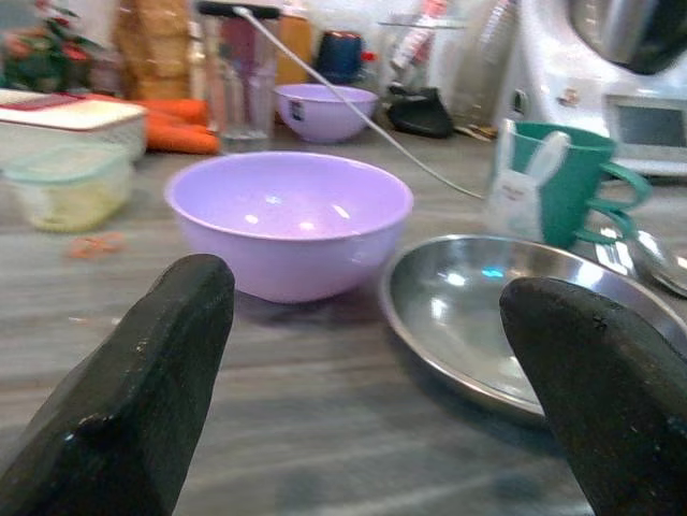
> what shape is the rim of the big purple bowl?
The rim is round.
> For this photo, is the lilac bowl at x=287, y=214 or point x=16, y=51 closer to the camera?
In the comparison between the lilac bowl at x=287, y=214 and point x=16, y=51, the closer to the camera is the lilac bowl at x=287, y=214.
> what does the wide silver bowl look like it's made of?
shiny metal, probably stainless steel
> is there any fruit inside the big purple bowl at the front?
no, it's empty
